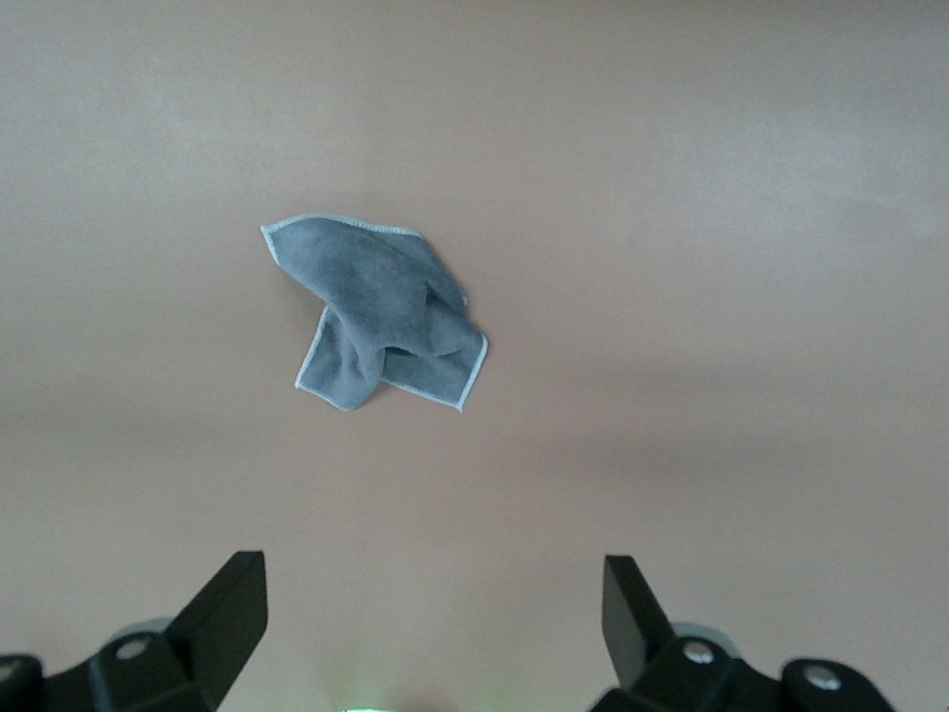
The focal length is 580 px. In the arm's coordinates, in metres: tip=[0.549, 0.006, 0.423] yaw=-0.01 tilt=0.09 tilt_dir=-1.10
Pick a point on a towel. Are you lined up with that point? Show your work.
Towel: at (393, 327)
Where the gripper would land: (445, 339)
Offset right in the picture ≈ -0.045 m
Offset up in the picture ≈ 0.019 m
Picture right, in the arm's axes = (cos(yaw), sin(yaw)) = (cos(-0.01), sin(-0.01)) = (1.000, -0.010)
Picture up, in the arm's axes = (-sin(yaw), cos(yaw)) = (0.010, 1.000)
Move = offset right × picture right + offset up × picture up = -0.045 × (1.000, -0.010) + 0.019 × (0.010, 1.000) = (-0.045, 0.019) m
New position = tip + move = (0.549, 0.006) + (-0.045, 0.019) = (0.504, 0.025) m
Distance to move = √((-0.045)² + 0.019²) = 0.049 m
Lined up (within 0.02 m)? 0.049 ≥ 0.02, so no
